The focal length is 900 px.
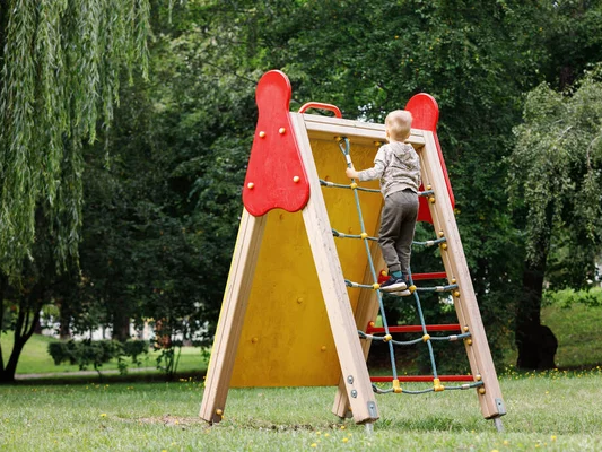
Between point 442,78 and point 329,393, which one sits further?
point 442,78

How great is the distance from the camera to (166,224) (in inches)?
678

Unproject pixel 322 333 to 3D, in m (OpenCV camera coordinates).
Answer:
(0.18, 0.89, 7.41)

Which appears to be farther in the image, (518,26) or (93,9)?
(518,26)

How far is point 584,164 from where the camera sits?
13794 millimetres

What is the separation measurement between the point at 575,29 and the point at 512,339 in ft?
19.5

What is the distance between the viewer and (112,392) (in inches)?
526

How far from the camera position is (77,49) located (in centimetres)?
978

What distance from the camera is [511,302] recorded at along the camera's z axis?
16939mm

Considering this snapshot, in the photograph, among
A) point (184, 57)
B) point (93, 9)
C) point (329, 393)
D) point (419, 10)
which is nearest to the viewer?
point (93, 9)

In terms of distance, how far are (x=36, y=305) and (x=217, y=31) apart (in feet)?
21.5

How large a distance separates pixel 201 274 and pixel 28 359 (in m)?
13.2

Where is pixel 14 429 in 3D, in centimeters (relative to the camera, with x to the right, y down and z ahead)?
(-221, 157, 690)

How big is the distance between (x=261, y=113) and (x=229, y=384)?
81.9 inches

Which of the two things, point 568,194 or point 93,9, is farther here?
point 568,194

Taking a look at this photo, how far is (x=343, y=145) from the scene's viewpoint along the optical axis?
6968 millimetres

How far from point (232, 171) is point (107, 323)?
4.21 metres

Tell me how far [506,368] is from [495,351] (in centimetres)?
121

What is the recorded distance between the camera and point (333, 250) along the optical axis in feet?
19.7

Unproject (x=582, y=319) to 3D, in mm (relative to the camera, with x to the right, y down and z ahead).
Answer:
(8033, 2662, 25692)

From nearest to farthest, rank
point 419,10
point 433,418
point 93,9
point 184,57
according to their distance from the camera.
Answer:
point 433,418 < point 93,9 < point 419,10 < point 184,57

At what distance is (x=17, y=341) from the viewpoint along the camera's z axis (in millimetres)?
18468

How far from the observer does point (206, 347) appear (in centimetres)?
1897
